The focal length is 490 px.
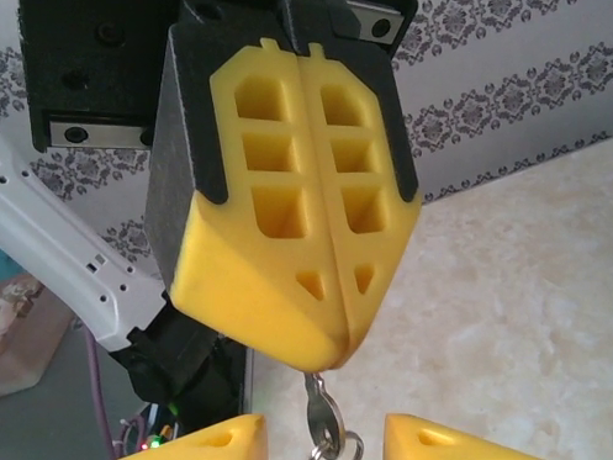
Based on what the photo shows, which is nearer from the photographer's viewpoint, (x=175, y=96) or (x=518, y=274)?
(x=175, y=96)

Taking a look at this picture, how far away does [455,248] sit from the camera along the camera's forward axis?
1.916 ft

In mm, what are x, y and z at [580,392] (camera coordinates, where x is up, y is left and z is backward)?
(-134, -226, -383)

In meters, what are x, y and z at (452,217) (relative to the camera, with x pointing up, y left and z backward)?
(0.016, -0.192, -0.636)

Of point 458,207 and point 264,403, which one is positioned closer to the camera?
point 264,403

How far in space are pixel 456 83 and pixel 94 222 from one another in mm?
564

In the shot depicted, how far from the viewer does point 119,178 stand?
0.703 metres

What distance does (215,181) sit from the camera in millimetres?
88

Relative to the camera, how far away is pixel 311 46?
10.8 centimetres

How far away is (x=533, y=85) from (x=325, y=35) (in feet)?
2.191

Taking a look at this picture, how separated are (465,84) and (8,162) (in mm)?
557

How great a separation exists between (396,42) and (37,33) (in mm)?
98

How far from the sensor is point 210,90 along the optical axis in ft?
0.306

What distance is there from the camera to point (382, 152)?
4.25 inches

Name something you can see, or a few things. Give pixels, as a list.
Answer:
- thin silvery metal key (320,410)

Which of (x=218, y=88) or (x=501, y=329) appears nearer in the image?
(x=218, y=88)

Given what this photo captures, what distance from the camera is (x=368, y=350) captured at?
1.658 ft

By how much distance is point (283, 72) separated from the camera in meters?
0.102
